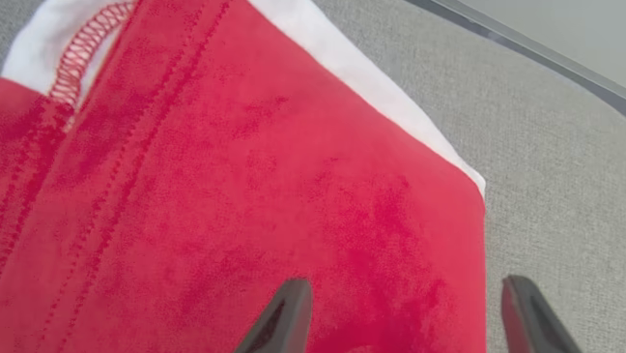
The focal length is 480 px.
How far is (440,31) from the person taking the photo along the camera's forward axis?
261mm

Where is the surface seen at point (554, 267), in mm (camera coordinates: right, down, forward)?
(131, 49, 242)

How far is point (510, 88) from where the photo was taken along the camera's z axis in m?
0.27

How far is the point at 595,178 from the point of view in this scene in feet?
0.88

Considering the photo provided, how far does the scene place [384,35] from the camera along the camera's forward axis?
24.9 cm

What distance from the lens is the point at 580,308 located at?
0.780 feet

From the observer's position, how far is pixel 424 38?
257 mm

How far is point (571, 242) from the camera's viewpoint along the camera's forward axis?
25.1 centimetres

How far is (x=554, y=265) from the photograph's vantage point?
0.24 m

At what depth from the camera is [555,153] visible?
0.872ft
